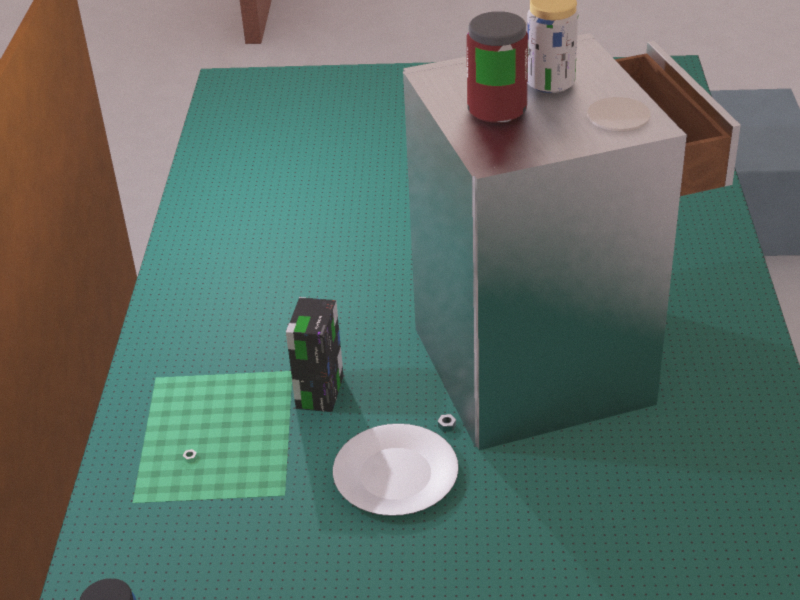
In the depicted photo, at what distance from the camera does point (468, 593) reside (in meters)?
1.837

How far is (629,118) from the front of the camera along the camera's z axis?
1.834 m

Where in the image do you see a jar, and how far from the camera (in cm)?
(497, 66), 178.6 cm

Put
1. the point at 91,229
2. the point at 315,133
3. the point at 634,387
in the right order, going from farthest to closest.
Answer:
the point at 91,229 → the point at 315,133 → the point at 634,387

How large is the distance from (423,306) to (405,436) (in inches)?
9.68

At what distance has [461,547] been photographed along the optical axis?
190.3 cm

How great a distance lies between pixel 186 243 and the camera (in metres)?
2.540

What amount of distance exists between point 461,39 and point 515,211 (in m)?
3.207

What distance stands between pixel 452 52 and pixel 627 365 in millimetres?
2945

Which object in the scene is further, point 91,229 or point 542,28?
point 91,229

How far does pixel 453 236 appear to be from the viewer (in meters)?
1.907

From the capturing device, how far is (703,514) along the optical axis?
76.09 inches

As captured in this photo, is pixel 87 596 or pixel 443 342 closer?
pixel 87 596

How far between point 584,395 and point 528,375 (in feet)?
0.399

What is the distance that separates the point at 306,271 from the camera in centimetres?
245.0

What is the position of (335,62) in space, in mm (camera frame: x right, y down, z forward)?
(-240, -882, 4779)

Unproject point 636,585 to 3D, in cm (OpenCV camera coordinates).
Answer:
(33.7, 40.7, 183.5)

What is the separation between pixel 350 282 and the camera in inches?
95.18
